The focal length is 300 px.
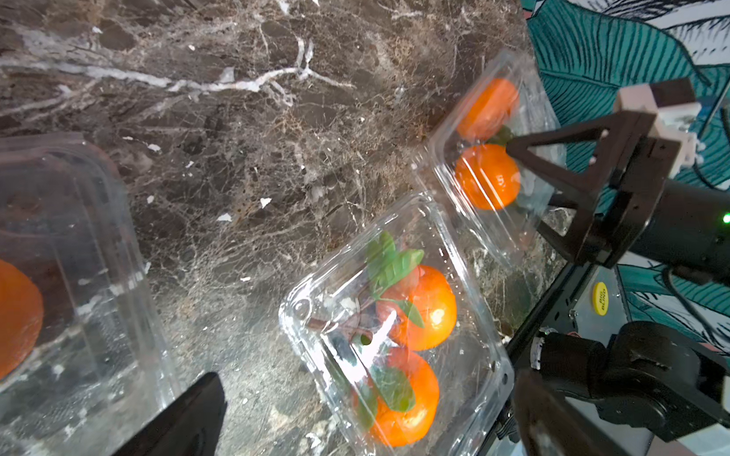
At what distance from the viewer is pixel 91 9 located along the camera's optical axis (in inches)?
6.33

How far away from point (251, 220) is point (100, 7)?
0.14 metres

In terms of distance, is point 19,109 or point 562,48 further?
point 562,48

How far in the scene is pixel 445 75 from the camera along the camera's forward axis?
0.32 m

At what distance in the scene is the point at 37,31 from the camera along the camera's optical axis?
0.488 feet

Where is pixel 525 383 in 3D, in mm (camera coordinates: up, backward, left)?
(-44, -92, -49)

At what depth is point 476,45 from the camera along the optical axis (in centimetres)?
36.0

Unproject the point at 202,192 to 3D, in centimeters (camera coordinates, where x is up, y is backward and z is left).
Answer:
(2.1, -18.7, 10.3)

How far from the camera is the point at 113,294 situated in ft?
0.53

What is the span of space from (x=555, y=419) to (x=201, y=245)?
18.9cm

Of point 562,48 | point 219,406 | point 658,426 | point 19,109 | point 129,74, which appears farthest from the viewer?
point 562,48

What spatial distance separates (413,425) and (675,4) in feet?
1.85

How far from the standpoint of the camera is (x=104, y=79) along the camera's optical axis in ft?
0.53

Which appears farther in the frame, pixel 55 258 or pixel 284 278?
pixel 284 278

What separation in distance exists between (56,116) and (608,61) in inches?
24.82

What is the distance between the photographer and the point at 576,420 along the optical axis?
0.07 metres

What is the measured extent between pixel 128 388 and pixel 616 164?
0.31m

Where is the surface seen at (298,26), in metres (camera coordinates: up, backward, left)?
(0.149, -0.229, 0.053)

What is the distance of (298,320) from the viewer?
209 mm

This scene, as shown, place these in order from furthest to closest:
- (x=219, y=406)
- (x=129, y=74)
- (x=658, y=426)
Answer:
(x=658, y=426) > (x=129, y=74) > (x=219, y=406)

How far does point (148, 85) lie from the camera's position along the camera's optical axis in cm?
17.4

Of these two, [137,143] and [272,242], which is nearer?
[137,143]

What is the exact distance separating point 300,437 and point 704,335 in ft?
2.26
